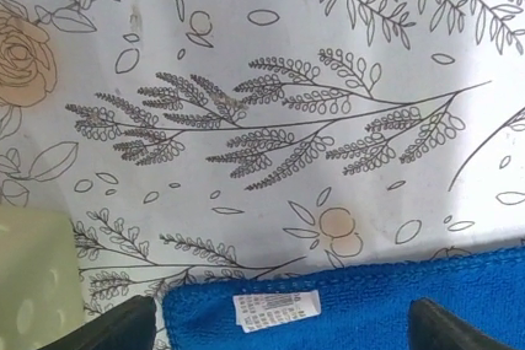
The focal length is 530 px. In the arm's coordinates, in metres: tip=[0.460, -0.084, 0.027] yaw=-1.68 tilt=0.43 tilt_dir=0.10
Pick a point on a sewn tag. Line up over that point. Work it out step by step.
Sewn tag: at (263, 311)
Spot straight below the gripper: (288, 268)
Error right in the picture: about -0.008 m
Error up in the picture: about -0.015 m
Picture right, in the arm's axes = (cos(yaw), sin(yaw)) = (cos(-1.68), sin(-1.68)) = (-0.109, -0.994)
Picture up, in the arm's axes = (-sin(yaw), cos(yaw)) = (0.994, -0.109)
Move = error right * picture right + error up * picture up = -0.008 * (-0.109, -0.994) + (-0.015) * (0.994, -0.109) = (-0.014, 0.010) m
Target = tip + move = (0.460, -0.084) + (-0.014, 0.010) = (0.446, -0.074) m
Distance to move = sqrt((-0.014)^2 + 0.010^2) = 0.017 m
Lined up to begin with (within 0.02 m)? 0.017 < 0.02, so yes
